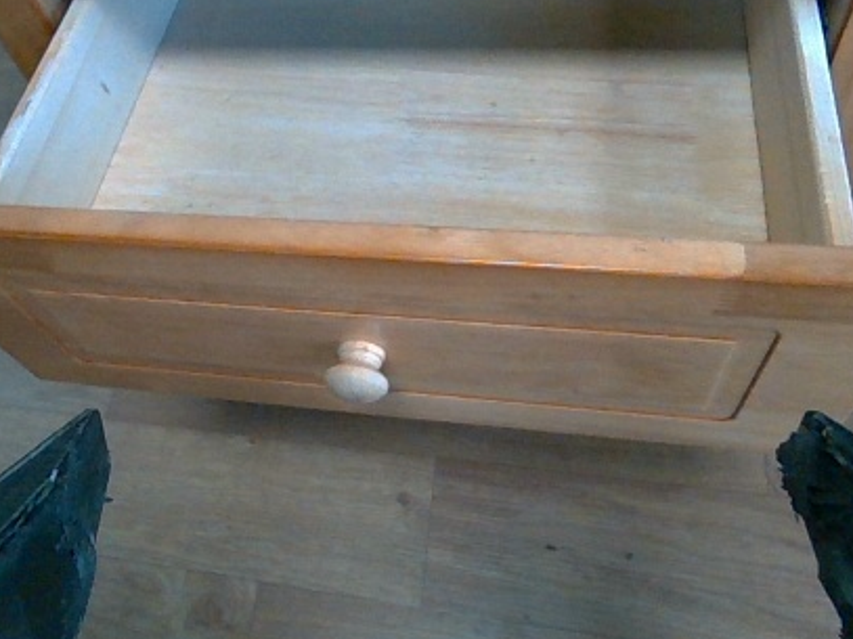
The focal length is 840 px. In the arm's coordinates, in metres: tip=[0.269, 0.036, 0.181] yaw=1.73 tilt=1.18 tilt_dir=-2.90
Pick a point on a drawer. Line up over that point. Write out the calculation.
Drawer: at (424, 265)
Where the gripper would land: below the image
Gap right in the image ≈ -0.011 m
Gap up in the image ≈ 0.113 m
Image right, in the arm's axes = (cos(yaw), sin(yaw)) = (cos(1.73), sin(1.73)) = (-0.159, 0.987)
Image up, in the arm's axes = (-sin(yaw), cos(yaw)) = (-0.987, -0.159)
Move = gap right × image right + gap up × image up = -0.011 × (-0.159, 0.987) + 0.113 × (-0.987, -0.159) = (-0.110, -0.029) m
Goal = tip + move = (0.269, 0.036) + (-0.110, -0.029) = (0.159, 0.007) m
Distance to move = √((-0.110)² + (-0.029)²) = 0.114 m
Lined up before the move (within 0.02 m)? 0.114 ≥ 0.02, so no
